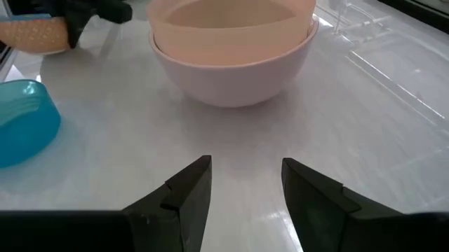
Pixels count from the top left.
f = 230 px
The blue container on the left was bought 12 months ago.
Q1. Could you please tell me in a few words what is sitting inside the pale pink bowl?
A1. A peach-coloured bowl

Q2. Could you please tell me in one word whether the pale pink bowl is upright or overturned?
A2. Upright

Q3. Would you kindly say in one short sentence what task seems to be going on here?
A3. Bowls appear to be being stacked together.

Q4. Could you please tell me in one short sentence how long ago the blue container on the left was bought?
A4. It was bought 12 months ago.

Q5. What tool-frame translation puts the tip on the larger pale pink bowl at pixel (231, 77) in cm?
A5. left by 0.5, up by 2.5, forward by 11.4

